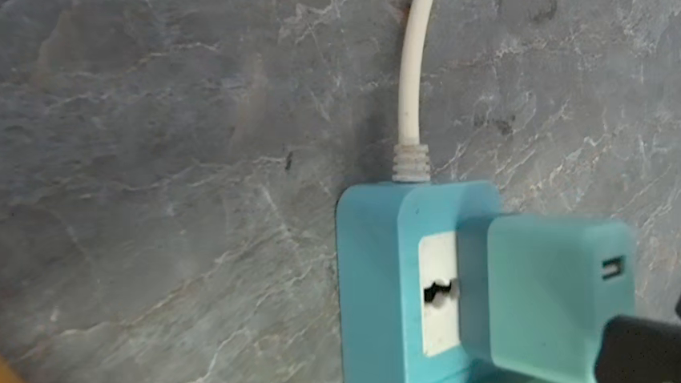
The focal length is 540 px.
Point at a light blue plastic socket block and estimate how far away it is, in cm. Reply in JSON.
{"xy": [558, 270], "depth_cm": 14.4}
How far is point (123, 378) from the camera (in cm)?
13.6
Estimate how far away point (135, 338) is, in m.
0.14
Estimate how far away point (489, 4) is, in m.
0.23
